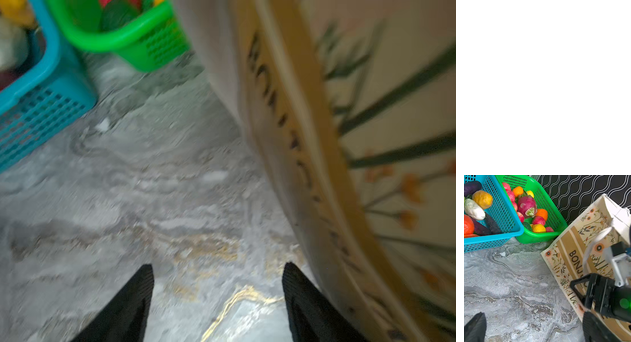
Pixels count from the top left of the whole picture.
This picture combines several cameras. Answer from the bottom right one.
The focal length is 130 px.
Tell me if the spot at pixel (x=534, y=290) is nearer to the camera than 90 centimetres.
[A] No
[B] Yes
[B] Yes

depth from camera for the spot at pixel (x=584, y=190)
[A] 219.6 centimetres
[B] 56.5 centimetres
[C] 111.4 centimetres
[B] 56.5 centimetres

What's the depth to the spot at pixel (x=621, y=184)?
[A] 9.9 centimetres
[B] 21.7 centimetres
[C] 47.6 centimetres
[C] 47.6 centimetres

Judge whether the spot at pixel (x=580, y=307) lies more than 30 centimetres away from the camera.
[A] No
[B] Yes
[B] Yes

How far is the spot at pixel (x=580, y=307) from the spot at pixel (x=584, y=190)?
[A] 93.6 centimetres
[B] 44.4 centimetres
[B] 44.4 centimetres

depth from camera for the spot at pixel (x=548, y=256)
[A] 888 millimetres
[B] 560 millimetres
[B] 560 millimetres

